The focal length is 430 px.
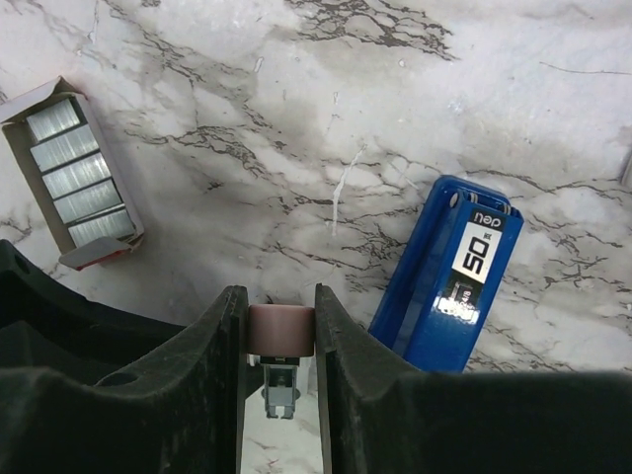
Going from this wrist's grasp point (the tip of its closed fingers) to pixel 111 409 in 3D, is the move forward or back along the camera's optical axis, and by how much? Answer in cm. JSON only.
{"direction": "back", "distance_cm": 10.5}

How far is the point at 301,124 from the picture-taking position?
18.5cm

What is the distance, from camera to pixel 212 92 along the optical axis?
7.27 inches

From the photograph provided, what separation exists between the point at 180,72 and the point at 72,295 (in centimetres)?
10.3

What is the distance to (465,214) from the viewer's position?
6.17 inches

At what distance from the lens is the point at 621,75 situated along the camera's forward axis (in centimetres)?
16.8

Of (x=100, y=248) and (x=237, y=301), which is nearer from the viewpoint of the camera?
(x=237, y=301)

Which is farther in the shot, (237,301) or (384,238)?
(384,238)

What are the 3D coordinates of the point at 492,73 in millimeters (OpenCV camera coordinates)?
(69, -65, 172)

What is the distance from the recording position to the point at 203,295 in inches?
8.47

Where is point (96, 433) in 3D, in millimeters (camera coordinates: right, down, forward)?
(-22, 20, 42)

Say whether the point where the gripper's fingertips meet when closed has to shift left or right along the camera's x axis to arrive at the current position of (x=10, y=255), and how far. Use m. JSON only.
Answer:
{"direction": "left", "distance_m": 0.089}

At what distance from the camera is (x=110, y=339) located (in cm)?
16.0

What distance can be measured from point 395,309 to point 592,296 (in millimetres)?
88

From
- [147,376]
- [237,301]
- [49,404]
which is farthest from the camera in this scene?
[237,301]

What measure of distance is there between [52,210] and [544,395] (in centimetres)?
22.4

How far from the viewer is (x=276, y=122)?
0.186 metres

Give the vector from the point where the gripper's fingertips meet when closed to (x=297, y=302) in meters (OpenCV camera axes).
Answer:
(0.003, 0.013, 0.062)

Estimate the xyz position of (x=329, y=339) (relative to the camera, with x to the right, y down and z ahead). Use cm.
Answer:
(0.3, 2.3, 9.5)

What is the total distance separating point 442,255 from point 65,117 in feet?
0.568

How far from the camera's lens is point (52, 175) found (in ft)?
0.648

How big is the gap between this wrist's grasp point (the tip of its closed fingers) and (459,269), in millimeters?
65

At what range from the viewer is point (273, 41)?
176 mm

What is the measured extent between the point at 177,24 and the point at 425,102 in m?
0.109

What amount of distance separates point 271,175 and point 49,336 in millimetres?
107

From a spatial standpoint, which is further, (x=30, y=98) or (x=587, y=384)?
(x=30, y=98)

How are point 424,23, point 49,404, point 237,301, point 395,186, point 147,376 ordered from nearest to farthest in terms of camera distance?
1. point 49,404
2. point 147,376
3. point 237,301
4. point 424,23
5. point 395,186
